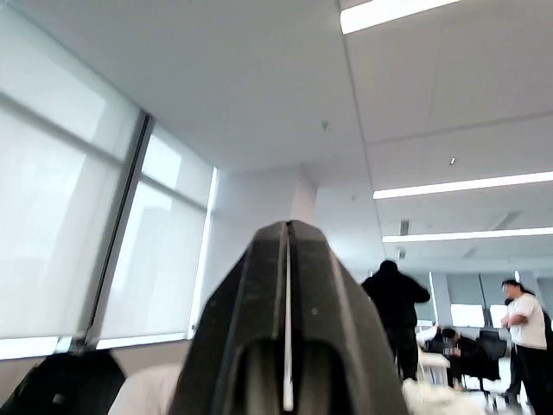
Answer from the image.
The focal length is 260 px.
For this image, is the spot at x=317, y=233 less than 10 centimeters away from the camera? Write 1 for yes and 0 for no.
1
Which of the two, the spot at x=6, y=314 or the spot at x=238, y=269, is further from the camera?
spot at x=6, y=314
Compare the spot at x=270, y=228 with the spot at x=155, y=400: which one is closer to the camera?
spot at x=270, y=228
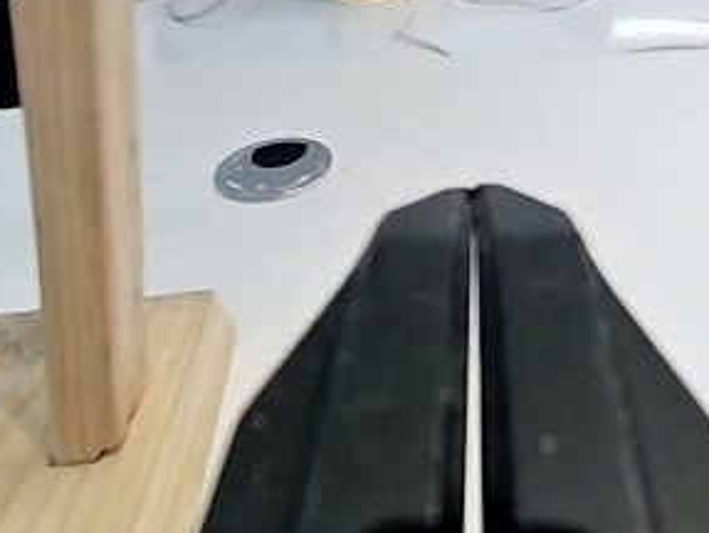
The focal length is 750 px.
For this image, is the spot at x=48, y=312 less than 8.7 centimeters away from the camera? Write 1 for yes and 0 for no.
0
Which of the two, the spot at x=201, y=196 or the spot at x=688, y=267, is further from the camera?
spot at x=201, y=196
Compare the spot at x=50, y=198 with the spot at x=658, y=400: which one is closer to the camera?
spot at x=658, y=400
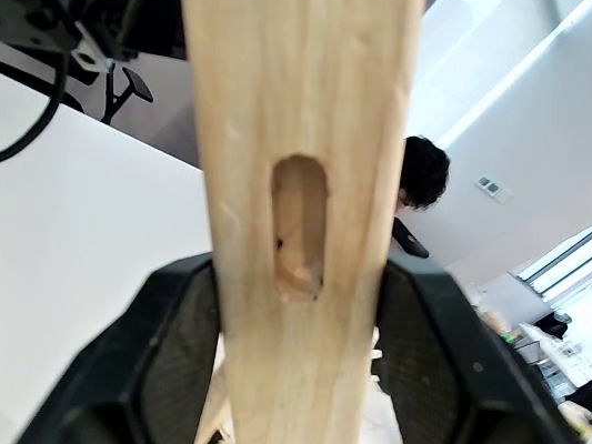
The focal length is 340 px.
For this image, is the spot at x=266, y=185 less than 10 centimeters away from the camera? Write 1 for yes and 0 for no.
1
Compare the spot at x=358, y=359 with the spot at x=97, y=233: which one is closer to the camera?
spot at x=358, y=359
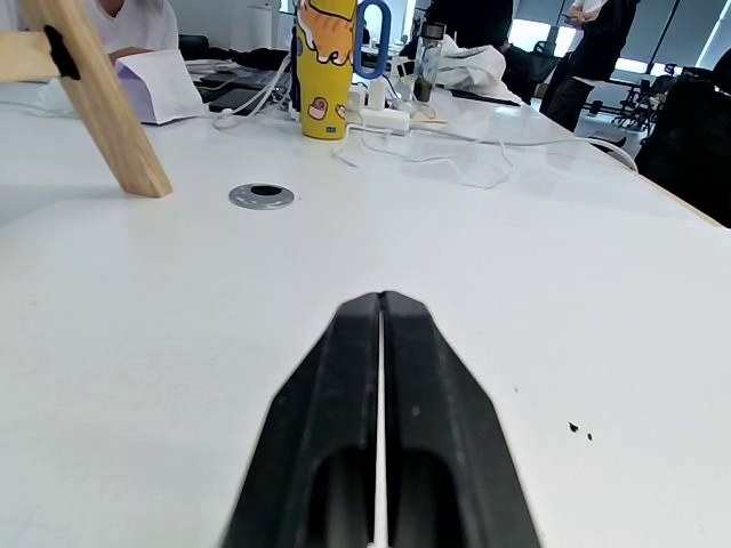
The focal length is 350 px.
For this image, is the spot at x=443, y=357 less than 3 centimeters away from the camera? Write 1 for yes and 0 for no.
0
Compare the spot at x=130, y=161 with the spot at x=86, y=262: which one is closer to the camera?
spot at x=86, y=262
